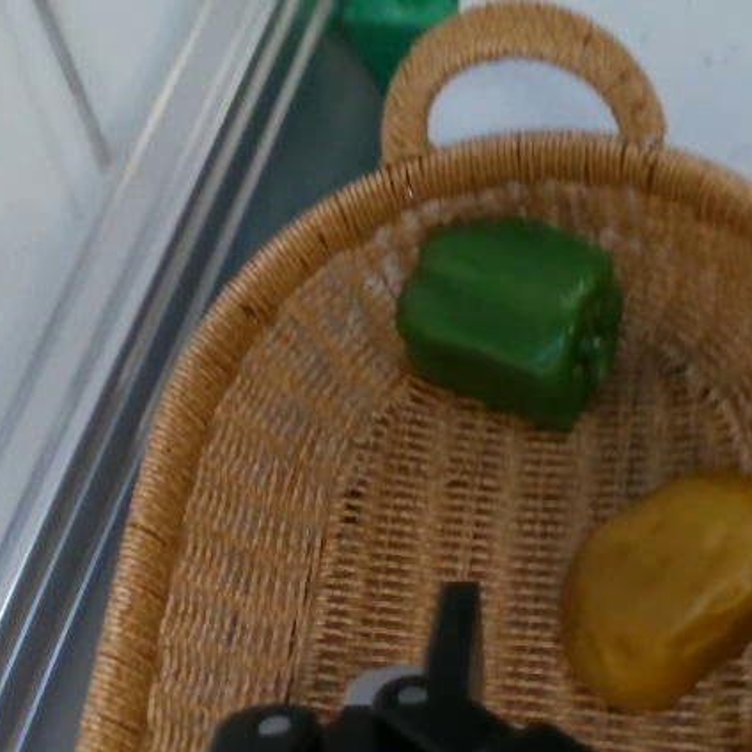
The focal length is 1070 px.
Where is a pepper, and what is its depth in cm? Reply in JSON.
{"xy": [509, 316], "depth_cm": 38.7}
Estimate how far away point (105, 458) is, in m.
0.495
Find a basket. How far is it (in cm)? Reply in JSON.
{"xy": [229, 531], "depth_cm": 41.9}
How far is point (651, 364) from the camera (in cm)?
43.4
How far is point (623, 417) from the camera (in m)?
0.428
